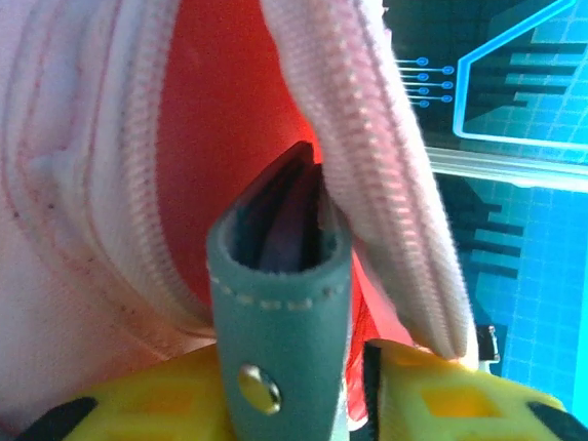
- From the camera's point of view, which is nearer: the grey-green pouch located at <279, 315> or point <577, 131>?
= grey-green pouch located at <279, 315>
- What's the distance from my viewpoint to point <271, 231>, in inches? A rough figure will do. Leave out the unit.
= 3
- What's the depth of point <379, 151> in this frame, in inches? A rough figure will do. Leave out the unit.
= 2
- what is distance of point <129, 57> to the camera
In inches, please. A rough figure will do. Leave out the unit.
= 2
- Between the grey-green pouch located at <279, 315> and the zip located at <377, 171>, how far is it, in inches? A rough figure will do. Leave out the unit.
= 1
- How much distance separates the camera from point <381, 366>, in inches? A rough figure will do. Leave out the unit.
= 3
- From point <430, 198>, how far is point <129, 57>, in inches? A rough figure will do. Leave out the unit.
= 2
